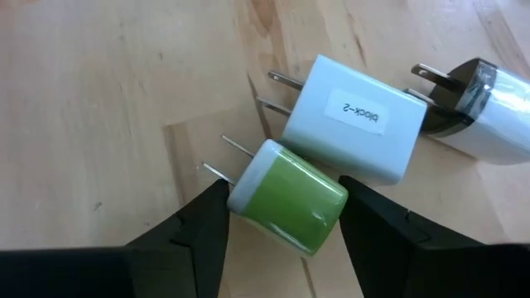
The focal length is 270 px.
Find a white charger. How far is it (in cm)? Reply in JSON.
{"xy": [352, 127], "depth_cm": 9.8}
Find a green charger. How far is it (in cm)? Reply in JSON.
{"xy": [286, 195], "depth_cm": 8.8}
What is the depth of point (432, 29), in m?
0.13
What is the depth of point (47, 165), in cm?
11.9
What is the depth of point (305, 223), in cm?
8.7
